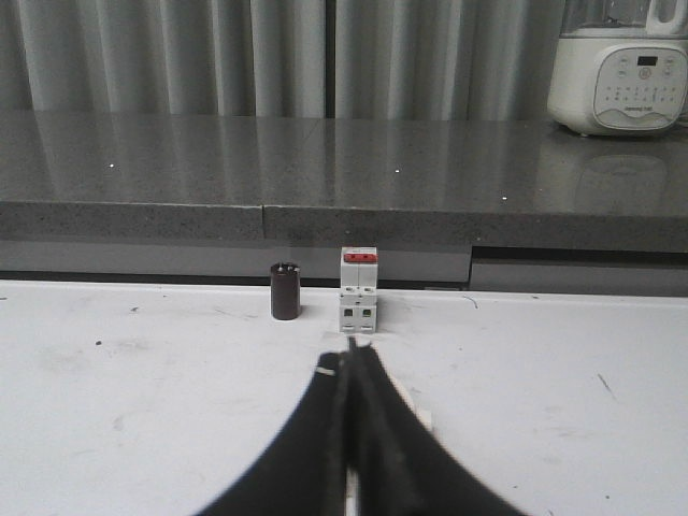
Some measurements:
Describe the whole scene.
A small black cylinder and a white block with a red patch stand on a white surface with dark marks. Behind them is a dark, glossy counter with a white appliance at the right and grey curtain-like folds at the back. A blurry dark gripper is in the foreground, with a pale object partly hidden behind it.
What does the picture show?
A dark gripper reaches over a marked white surface toward a small black cylinder and a small white block with a red top, with a dark counter behind.
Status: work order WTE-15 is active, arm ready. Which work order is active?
WTE-15
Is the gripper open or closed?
The gripper looks closed.
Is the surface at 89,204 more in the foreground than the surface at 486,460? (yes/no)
No
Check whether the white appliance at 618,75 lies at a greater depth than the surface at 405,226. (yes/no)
Yes
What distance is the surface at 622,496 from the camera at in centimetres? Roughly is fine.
33
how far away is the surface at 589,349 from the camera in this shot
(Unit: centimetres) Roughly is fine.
49
